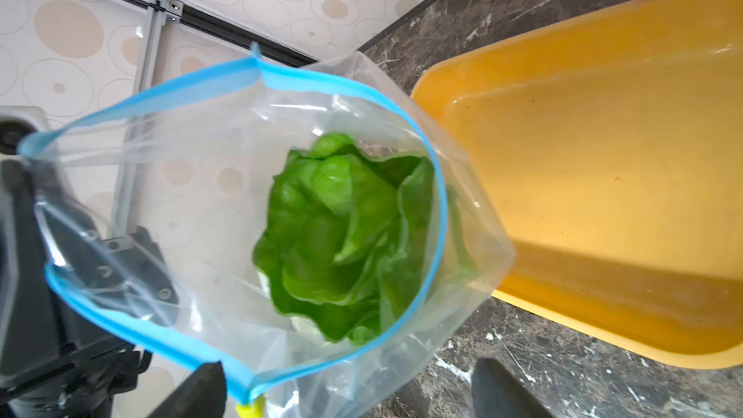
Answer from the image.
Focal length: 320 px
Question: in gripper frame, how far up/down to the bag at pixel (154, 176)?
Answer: 3.1 cm up

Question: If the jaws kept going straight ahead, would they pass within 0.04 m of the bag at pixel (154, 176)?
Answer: no

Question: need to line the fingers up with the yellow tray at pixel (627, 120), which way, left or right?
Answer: right

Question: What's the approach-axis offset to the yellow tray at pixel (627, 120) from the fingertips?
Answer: about 23.9 cm

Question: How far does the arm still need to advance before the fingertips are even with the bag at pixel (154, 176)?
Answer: about 6.8 cm

